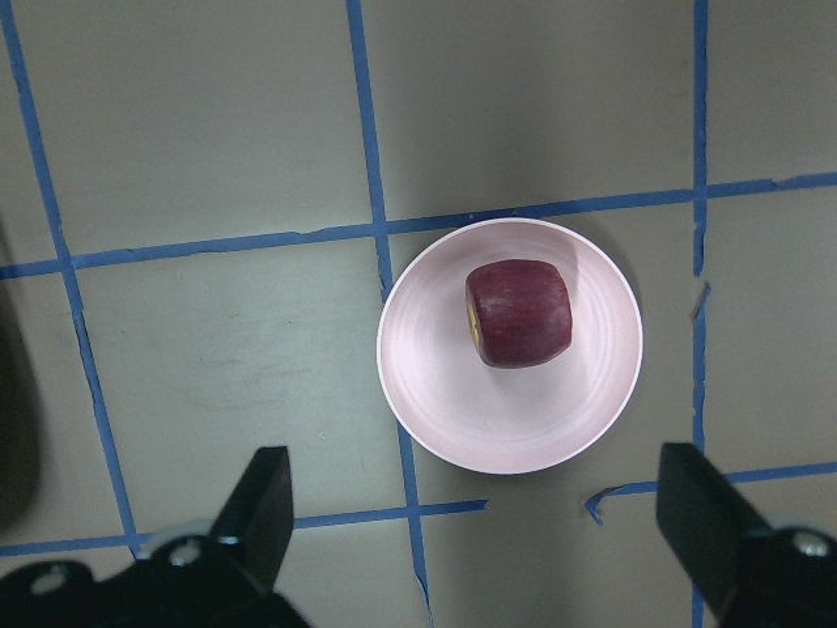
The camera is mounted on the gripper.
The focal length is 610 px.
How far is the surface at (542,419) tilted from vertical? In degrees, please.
72
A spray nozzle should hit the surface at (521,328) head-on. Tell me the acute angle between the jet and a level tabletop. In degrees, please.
87
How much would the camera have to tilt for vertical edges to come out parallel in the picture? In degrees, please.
76
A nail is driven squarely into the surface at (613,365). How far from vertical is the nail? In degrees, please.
38
